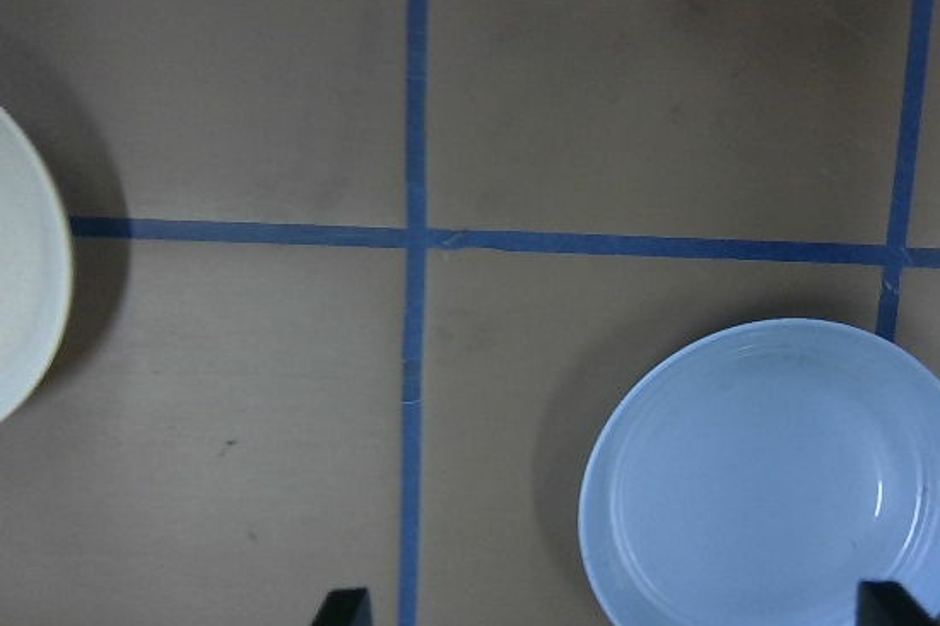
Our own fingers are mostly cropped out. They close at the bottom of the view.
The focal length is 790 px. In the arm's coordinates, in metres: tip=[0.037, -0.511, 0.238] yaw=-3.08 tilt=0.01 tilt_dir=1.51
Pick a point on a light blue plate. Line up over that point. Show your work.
Light blue plate: pixel (788, 462)
Where the gripper would land: (575, 370)
Error right in the picture ~ 0.110 m
Error up in the picture ~ -0.051 m
Picture right, in the arm's axes = (cos(yaw), sin(yaw)) = (cos(-3.08), sin(-3.08)) = (-0.998, -0.062)
Picture up, in the arm's axes = (-sin(yaw), cos(yaw)) = (0.062, -0.998)
Move = error right * picture right + error up * picture up = 0.110 * (-0.998, -0.062) + (-0.051) * (0.062, -0.998) = (-0.113, 0.044) m
Target = tip + move = (0.037, -0.511) + (-0.113, 0.044) = (-0.076, -0.467) m
Length of the move = sqrt((-0.113)**2 + 0.044**2) = 0.121 m
Lined up already (within 0.02 m)? 0.121 >= 0.02, so no
